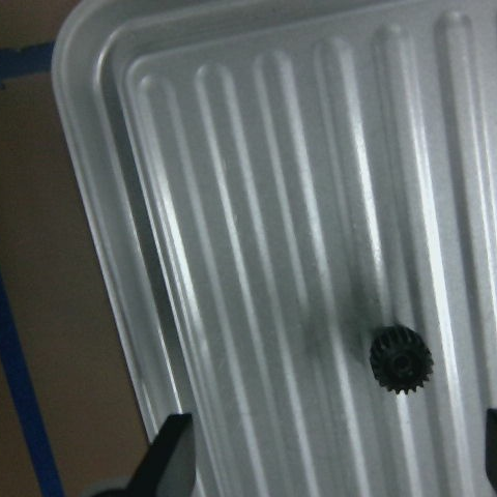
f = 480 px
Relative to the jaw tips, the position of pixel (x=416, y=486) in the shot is lower.
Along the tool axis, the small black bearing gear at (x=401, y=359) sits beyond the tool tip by 12 millimetres.
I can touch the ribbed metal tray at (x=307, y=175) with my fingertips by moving 10 millimetres to the left, 83 millimetres up and 15 millimetres forward.
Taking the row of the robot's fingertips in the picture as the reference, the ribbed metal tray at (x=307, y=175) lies above it.
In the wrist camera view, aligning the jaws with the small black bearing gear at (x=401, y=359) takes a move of 23 millimetres to the right and 18 millimetres up.
